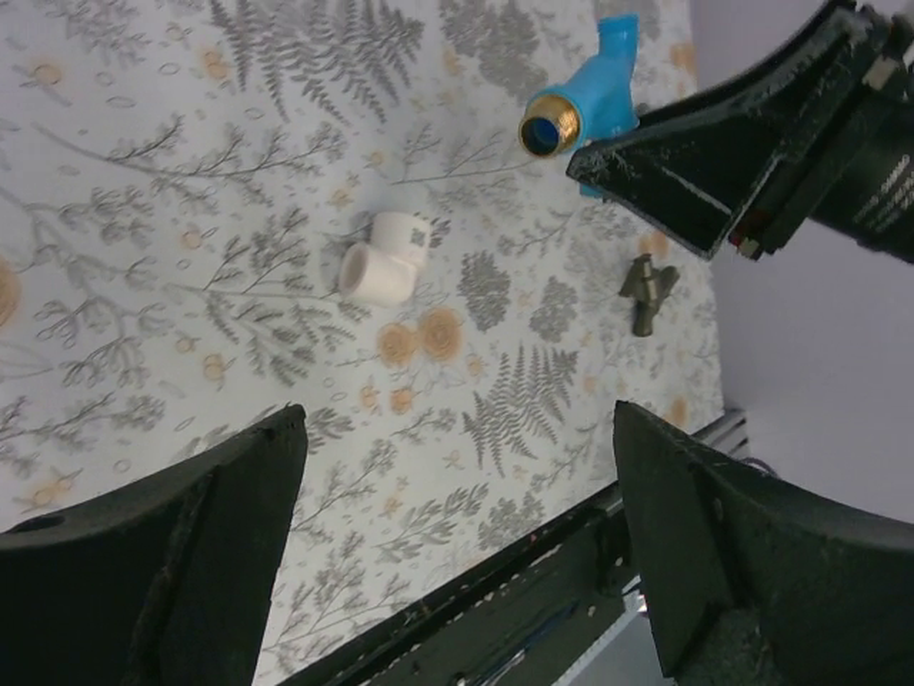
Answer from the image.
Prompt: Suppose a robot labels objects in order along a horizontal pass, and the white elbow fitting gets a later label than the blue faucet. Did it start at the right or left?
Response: Right

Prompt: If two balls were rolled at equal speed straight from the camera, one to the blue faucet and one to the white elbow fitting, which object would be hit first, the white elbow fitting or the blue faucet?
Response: The blue faucet

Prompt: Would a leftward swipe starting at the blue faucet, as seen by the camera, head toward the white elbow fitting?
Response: Yes

